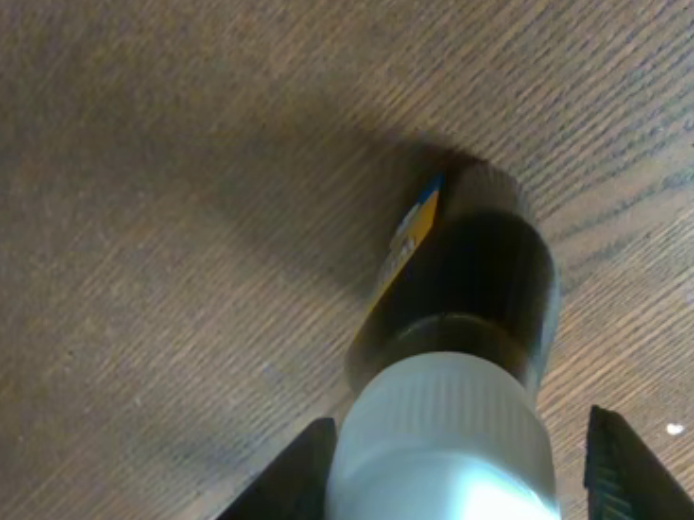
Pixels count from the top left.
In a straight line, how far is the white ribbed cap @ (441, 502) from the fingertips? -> 26 mm.
